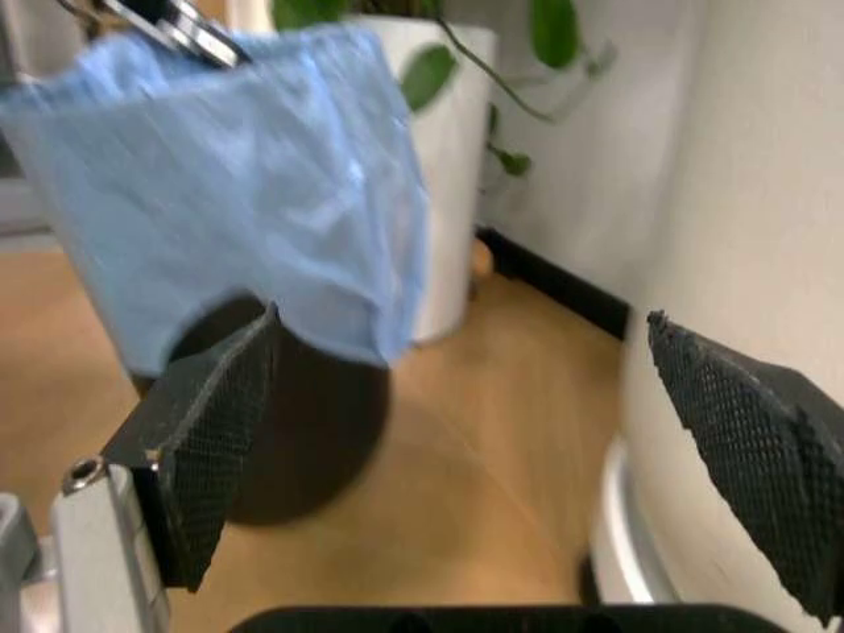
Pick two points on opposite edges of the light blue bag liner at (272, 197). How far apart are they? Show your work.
Real span: about 21.2 cm
Edge pixels: (49, 209), (423, 190)
Apparent span = sqrt((423 - 49)^2 + (209 - 190)^2) = 374 px
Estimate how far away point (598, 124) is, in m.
0.887
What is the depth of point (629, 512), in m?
0.389
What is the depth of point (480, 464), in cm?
59.8
